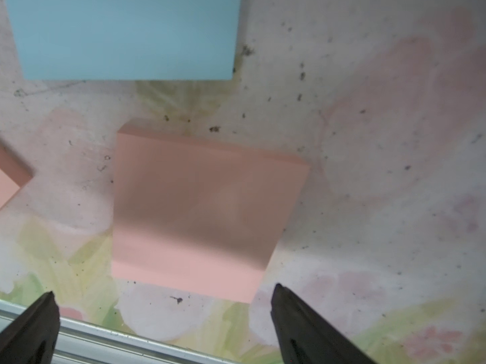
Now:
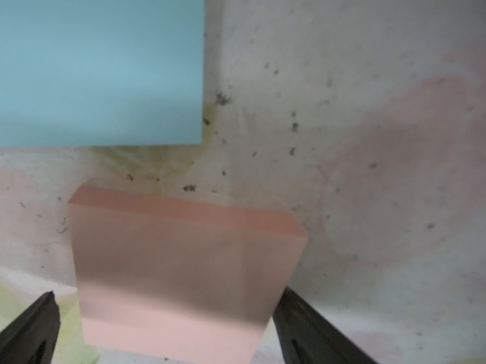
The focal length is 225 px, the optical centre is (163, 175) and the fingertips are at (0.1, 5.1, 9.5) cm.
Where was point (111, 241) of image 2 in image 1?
[148, 170]
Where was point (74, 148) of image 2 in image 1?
[122, 89]
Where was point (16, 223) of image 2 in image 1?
[62, 160]
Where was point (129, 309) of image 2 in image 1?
[154, 247]
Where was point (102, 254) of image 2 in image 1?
[139, 184]
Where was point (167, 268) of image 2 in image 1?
[192, 199]
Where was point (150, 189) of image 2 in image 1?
[182, 129]
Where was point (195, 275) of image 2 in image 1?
[214, 206]
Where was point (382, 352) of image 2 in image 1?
[367, 292]
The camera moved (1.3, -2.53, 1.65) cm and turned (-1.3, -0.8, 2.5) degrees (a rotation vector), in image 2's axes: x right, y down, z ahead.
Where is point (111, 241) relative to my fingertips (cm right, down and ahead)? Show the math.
In image 1: (148, 170)
Lens distortion: small
With the camera's turn undone = (148, 170) rotated by (1.3, 0.8, -2.5) degrees = (151, 165)
Disparity in y = 165 - 241 = -76 px
Pixels from centre = 165 - 175 = -10 px
Depth = (focal length · move down - pixels from centre · move ahead) / disparity = (225 · (-2.53) - (-10) · 1.65) / (-76) = (-569.25 - (-16.5)) / (-76) = -552.75 / (-76) = 7.3 cm
Right of the camera = (x - centre x) · depth / focal length = (111 - 163) · 7.3 / 225 = -1.7 cm
Down from the camera = (y - centre y) · depth / focal length = (241 - 175) · 7.3 / 225 = 2.1 cm
From the fingertips = (right, down, depth) - fingertips = (-1.7, 2.1, 7.3) - (0.1, 5.1, 9.5) = (-1.8, -3.0, -2.2) cm
Between the fingers? no
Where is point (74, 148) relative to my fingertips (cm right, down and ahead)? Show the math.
In image 1: (122, 89)
Lens distortion: small, but non-square pixels can throw off triangulation
Depth ≈ 7.6 cm
Right of the camera = (x - centre x) · depth / focal length = (74 - 163) · 7.6 / 225 = -3.0 cm
Down from the camera = (y - centre y) · depth / focal length = (148 - 175) · 7.6 / 225 = -0.9 cm
From the fingertips = (right, down, depth) - fingertips = (-3.0, -0.9, 7.6) - (0.1, 5.1, 9.5) = (-3.1, -6.0, -1.9) cm
Between the fingers? no
